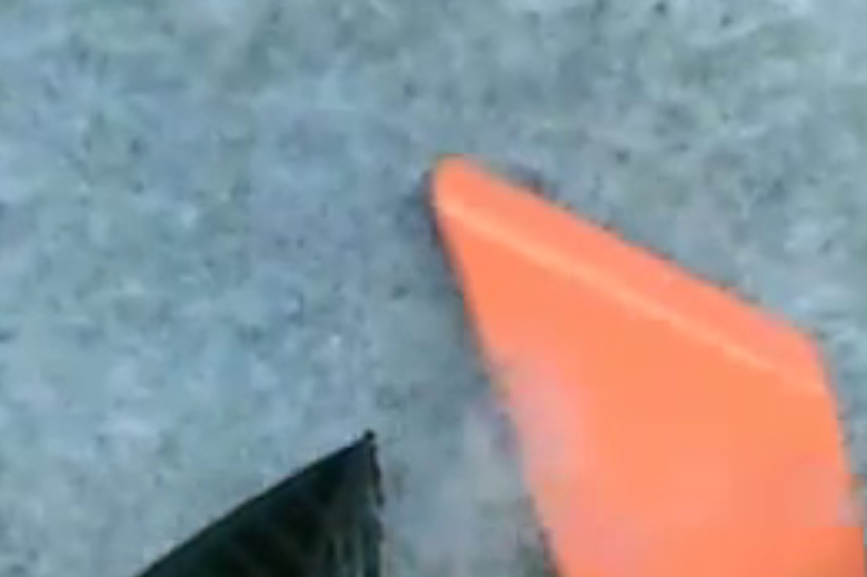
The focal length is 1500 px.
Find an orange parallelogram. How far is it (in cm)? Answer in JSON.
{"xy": [678, 478], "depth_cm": 12.1}
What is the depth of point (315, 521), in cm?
11.8
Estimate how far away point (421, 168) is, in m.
0.119
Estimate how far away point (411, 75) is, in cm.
11.5
